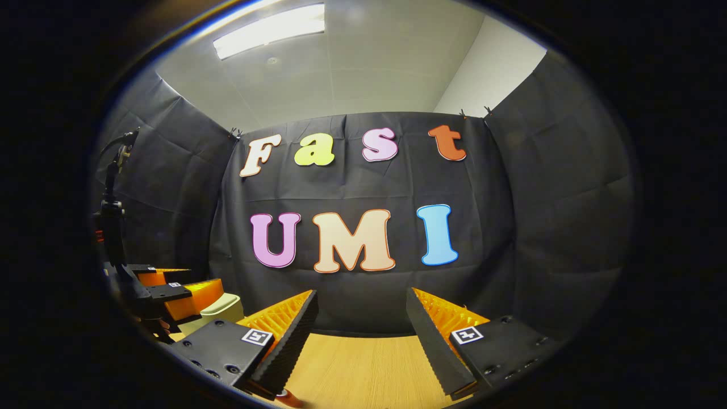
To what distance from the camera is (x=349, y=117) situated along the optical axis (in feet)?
3.279

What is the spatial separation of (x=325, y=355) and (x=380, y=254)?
50.0cm

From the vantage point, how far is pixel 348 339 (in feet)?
2.032

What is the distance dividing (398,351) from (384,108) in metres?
2.822

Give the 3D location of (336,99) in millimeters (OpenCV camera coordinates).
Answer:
(-281, -1815, 1940)

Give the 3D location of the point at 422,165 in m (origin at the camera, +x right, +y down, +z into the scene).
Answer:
(0.305, -0.310, 0.815)

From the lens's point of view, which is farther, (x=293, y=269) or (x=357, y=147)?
(x=357, y=147)

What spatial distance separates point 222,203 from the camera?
0.960 m

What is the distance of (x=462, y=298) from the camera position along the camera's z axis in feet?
2.126

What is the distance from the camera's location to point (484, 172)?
0.758 metres

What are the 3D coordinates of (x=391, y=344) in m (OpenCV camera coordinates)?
(0.126, 0.531, 0.562)

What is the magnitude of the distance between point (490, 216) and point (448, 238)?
0.253 m

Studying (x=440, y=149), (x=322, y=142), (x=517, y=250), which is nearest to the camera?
(x=517, y=250)

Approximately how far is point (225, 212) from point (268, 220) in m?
0.385

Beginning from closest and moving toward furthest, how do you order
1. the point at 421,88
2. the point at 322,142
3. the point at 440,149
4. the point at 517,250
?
the point at 517,250
the point at 440,149
the point at 322,142
the point at 421,88

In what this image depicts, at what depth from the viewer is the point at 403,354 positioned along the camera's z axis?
475mm

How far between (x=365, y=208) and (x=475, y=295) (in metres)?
0.666

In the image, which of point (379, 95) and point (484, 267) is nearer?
point (484, 267)

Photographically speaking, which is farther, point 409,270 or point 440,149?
point 440,149

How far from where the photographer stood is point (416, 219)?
74.7 cm

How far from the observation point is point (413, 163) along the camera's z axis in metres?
0.824

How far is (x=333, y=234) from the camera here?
2.572 feet

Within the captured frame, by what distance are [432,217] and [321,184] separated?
21.25 inches
